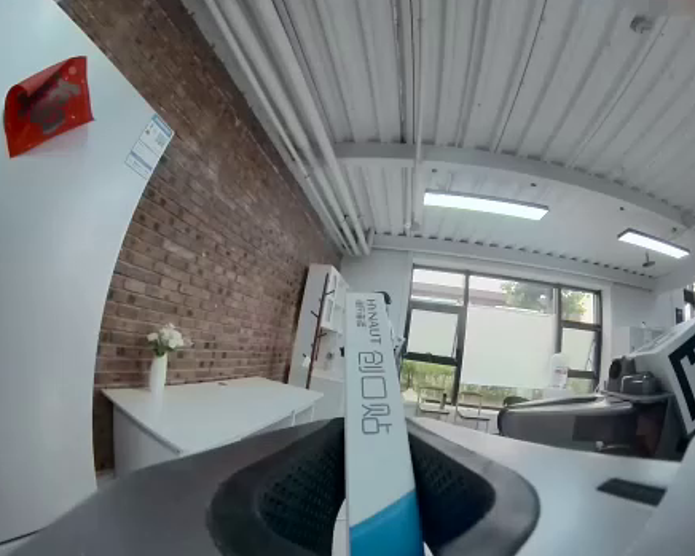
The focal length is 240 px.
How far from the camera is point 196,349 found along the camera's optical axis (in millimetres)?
1255

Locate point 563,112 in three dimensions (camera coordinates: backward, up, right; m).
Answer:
(-1.217, 1.286, 1.529)

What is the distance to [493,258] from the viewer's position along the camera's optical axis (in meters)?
3.403

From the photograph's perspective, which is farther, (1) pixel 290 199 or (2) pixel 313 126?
(1) pixel 290 199

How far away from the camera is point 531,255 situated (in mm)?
3306

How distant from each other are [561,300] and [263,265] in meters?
4.691

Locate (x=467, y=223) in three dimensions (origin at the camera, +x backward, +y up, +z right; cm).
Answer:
(-308.0, 78.0, 163.9)

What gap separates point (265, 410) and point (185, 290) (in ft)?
2.447

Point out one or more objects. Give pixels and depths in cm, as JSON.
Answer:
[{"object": "box", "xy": [383, 465], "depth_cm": 7.1}]

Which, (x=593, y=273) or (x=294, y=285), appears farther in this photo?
(x=593, y=273)

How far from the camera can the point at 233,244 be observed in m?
1.519

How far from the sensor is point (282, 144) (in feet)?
5.990

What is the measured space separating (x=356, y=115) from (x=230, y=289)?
165.4 centimetres

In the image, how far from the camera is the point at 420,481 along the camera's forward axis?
2.71 inches

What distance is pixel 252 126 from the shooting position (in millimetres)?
1519

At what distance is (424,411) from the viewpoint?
287.3 cm

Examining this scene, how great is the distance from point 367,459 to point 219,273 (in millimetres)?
1566

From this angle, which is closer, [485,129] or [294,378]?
[485,129]
